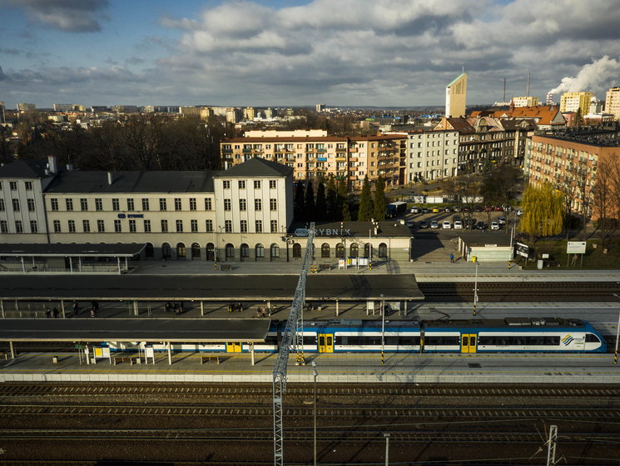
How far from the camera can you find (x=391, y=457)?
2524cm

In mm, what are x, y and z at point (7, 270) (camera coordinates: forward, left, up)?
(51823, 32452, -4013)

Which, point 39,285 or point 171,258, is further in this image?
point 171,258

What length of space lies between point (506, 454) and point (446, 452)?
2993mm

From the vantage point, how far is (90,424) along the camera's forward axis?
2820 centimetres

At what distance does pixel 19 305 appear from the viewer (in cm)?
4414

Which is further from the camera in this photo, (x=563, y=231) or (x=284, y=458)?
(x=563, y=231)

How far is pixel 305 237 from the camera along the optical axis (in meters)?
57.2

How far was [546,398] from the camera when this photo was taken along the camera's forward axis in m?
30.3

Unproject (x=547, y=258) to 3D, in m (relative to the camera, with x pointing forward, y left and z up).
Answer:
(57.35, -27.22, -2.97)

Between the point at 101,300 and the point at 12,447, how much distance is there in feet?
55.9

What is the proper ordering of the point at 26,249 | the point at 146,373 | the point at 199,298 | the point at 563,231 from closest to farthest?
the point at 146,373, the point at 199,298, the point at 26,249, the point at 563,231

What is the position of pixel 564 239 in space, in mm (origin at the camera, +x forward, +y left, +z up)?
(64643, -32915, -864)

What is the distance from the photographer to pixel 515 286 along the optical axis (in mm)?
51526

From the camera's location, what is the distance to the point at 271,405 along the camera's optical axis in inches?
1182

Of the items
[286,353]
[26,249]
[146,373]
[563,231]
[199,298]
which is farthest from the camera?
[563,231]

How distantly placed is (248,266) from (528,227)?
3447 centimetres

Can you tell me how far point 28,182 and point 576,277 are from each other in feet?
205

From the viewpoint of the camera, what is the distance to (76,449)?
85.2ft

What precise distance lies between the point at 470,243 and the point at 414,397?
31.1 m

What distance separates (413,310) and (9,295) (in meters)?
35.0

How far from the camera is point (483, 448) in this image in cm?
2584

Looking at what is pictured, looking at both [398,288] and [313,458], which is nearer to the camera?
[313,458]
